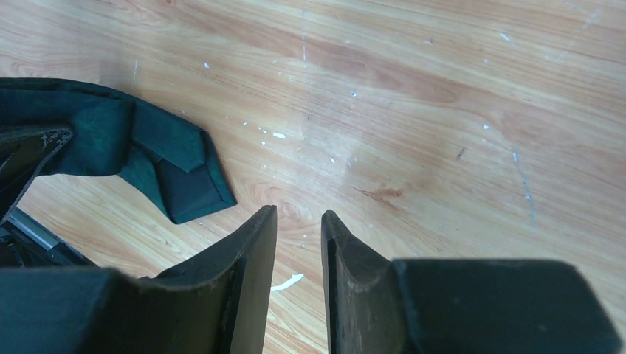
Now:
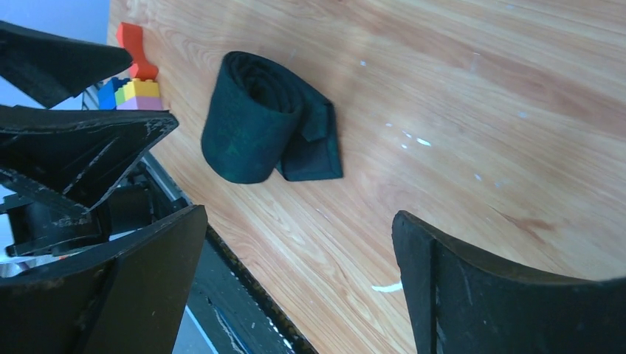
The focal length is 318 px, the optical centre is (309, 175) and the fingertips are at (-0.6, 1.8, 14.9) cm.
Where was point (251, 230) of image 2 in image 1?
[141, 260]
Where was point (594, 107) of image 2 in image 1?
[404, 78]
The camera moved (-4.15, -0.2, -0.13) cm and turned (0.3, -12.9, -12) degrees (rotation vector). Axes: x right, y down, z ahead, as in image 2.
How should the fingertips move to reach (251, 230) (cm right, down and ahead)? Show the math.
In image 1: (141, 260)
Lens distortion: small
With the camera's turn undone = (141, 260) rotated by (-0.3, 12.9, 12) degrees = (211, 228)
Parallax in x = 211 - 251 = -40 px
Pixels from centre = 211 - 309 = -98 px
Depth = (focal length · move right - pixels from centre · move ahead) / parallax = (318 · (-4.15) - (-98) · (-0.13)) / (-40) = (-1319.7 - 12.74) / (-40) = -1332.44 / (-40) = 33.3 cm
Right of the camera = (x - centre x) · depth / focal length = (251 - 309) · 33.3 / 318 = -6.1 cm
Down from the camera = (y - centre y) · depth / focal length = (230 - 175) · 33.3 / 318 = 5.8 cm
Offset = (right, down, depth) - fingertips = (-6.1, 5.8, 33.3) - (-0.6, 1.8, 14.9) = (-5.5, 4.0, 18.4) cm
Is that point where the fingertips would close? no
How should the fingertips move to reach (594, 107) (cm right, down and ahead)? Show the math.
In image 1: (404, 78)
Lens distortion: small
With the camera's turn undone = (404, 78) rotated by (-0.3, 12.9, 12) degrees = (509, 102)
Parallax in x = 509 - 594 = -85 px
Pixels from centre = 509 - 309 = 200 px
Depth = (focal length · move right - pixels from centre · move ahead) / parallax = (318 · (-4.15) - 200 · (-0.13)) / (-85) = (-1319.7 - (-26)) / (-85) = -1293.7 / (-85) = 15.2 cm
Right of the camera ≈ 13.8 cm
Down from the camera ≈ -3.3 cm
Offset = (right, down, depth) - fingertips = (13.8, -3.3, 15.2) - (-0.6, 1.8, 14.9) = (14.4, -5.1, 0.3) cm
Is that point where the fingertips would close? no
